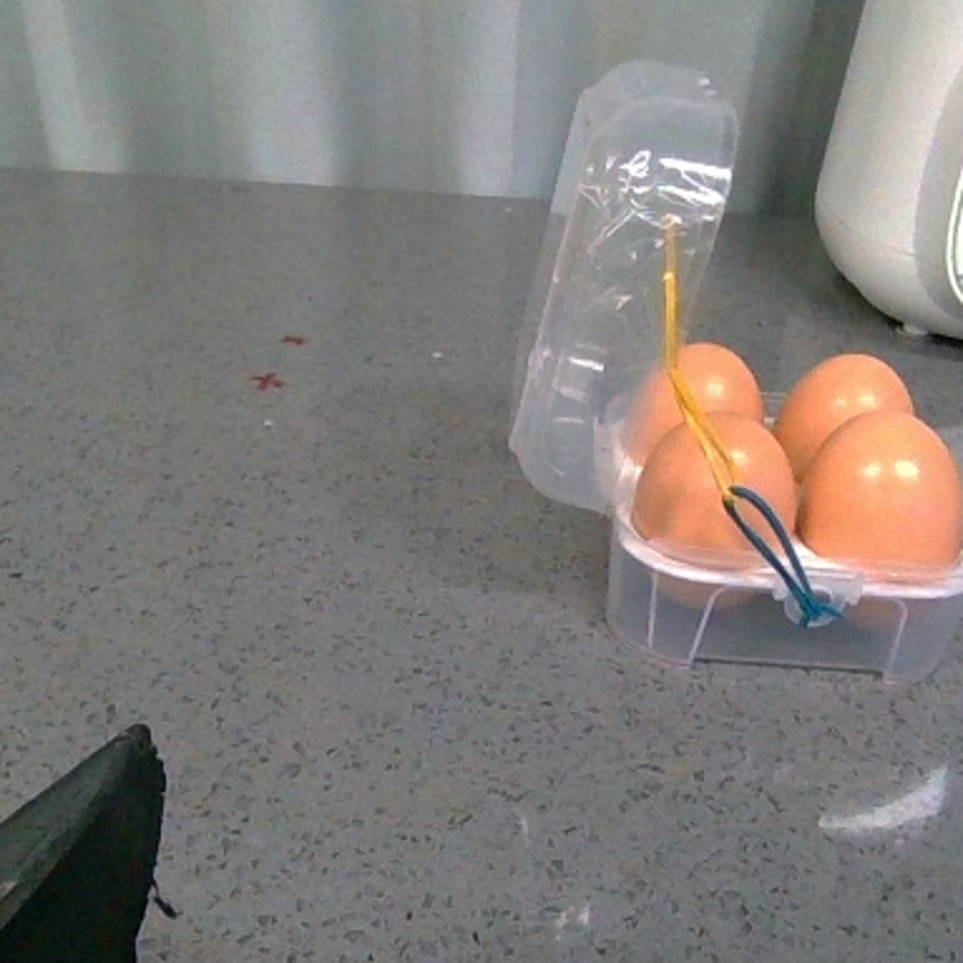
Question: Which direction, left or right, do you sweep the egg @ (881, 489) to get it closer to the gripper, as the camera sees it?
Answer: left

Question: If the egg @ (881, 489) were nudged away from the picture's centre line, which way would it travel, right or left?
Answer: right

